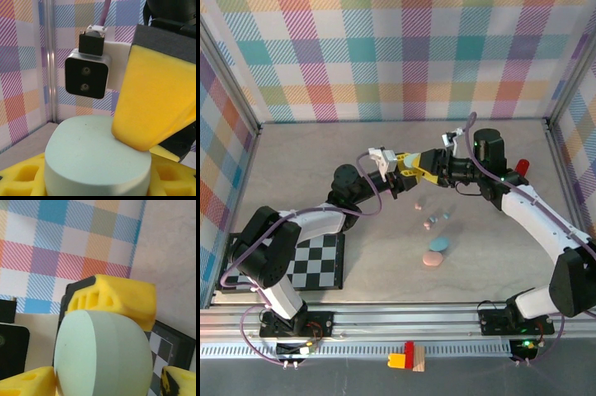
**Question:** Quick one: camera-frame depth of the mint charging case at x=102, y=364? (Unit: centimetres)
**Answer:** 6.6 cm

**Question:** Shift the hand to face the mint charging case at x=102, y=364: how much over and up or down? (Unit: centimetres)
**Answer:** left 0.2 cm and up 2.5 cm

